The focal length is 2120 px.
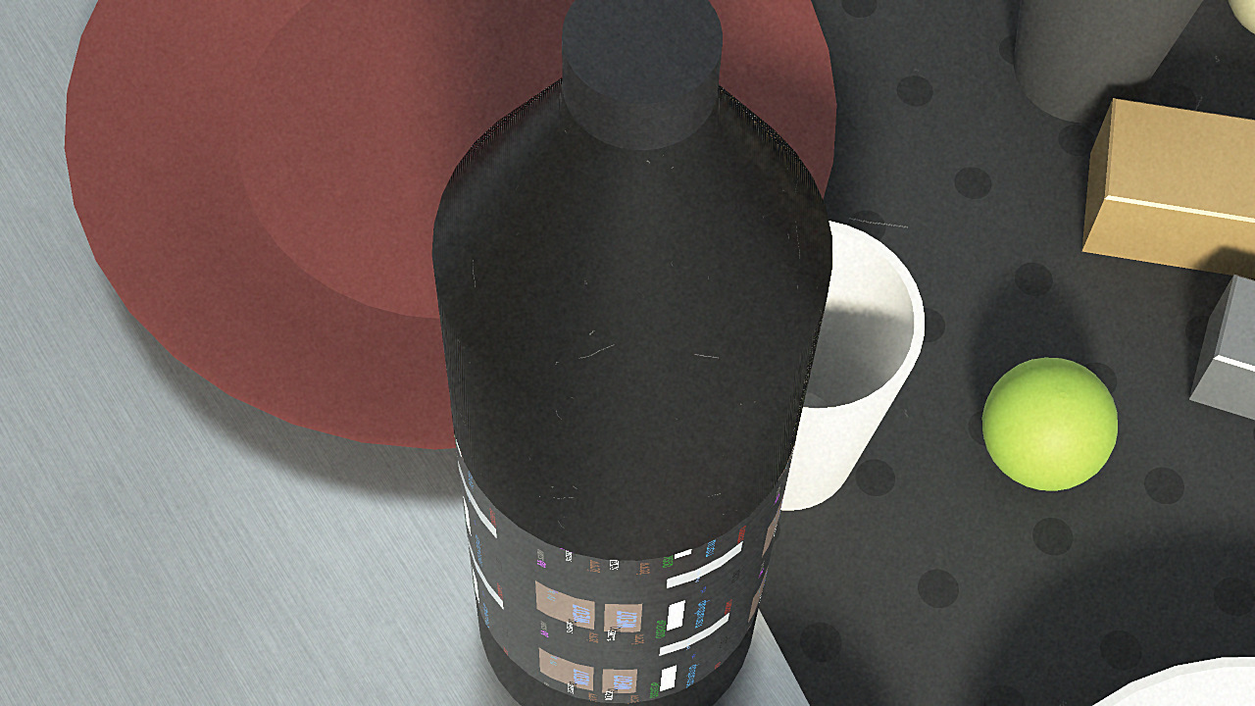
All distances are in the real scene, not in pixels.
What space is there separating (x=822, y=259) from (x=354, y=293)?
291 mm

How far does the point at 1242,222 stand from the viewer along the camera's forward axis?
27.53 inches

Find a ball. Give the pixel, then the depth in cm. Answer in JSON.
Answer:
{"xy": [1049, 424], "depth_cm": 65.9}

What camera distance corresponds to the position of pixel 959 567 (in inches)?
26.80

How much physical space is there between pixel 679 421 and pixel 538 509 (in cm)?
6.7

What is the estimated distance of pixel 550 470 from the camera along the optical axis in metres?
0.475

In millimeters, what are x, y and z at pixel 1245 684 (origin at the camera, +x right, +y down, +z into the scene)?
(183, 98, 627)

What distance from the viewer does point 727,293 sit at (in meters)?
0.432

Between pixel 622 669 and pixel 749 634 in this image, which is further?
pixel 749 634

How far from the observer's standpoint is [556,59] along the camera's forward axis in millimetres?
761

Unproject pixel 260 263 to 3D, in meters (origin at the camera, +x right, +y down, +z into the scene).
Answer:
(-0.124, -0.030, 0.718)

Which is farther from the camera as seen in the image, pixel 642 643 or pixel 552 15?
pixel 552 15

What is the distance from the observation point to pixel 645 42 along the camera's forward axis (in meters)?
0.394

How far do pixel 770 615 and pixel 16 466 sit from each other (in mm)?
249

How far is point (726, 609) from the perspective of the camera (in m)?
0.576

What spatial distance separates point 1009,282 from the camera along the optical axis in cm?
72.8

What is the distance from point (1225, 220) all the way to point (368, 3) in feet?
1.021

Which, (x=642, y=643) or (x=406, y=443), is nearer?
(x=642, y=643)
